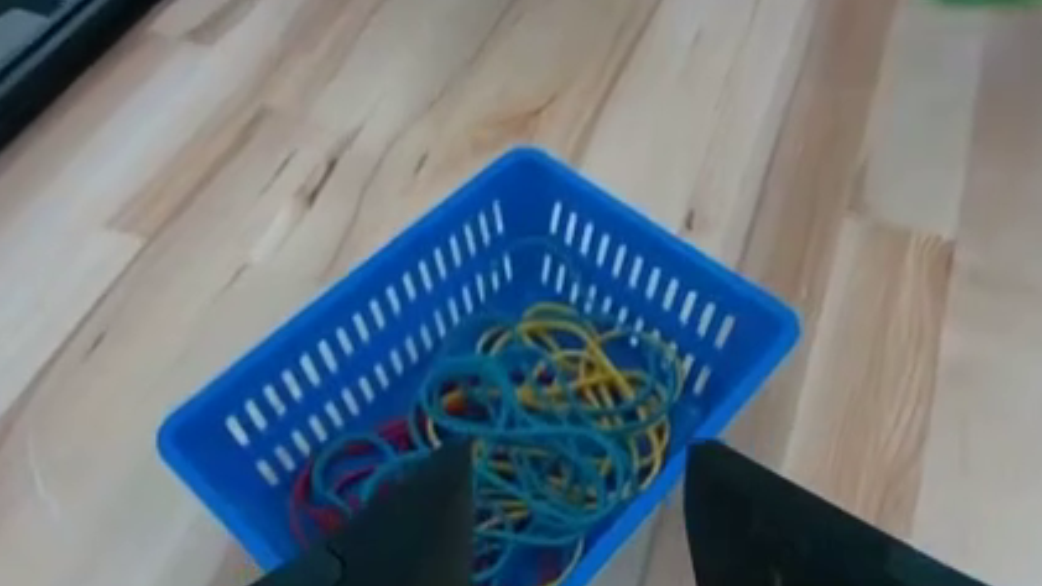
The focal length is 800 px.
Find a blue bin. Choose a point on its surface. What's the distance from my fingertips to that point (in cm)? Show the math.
Where the fingertips would meet: at (587, 479), depth ~ 11.0 cm
Blue bin: at (283, 401), depth ~ 24.6 cm
Forward = object depth - fingertip depth = 24.6 - 11.0 = 13.6 cm
Right of the fingertips ~ -8.0 cm
Down from the fingertips ~ 0.0 cm
Straight-line distance = sqrt(forward**2 + right**2 + down**2) = sqrt(13.6**2 + (-8.0)**2 + 0.0**2) = 15.8 cm
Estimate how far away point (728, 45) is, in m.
0.39
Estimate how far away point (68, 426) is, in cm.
28.4
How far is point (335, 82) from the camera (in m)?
0.38
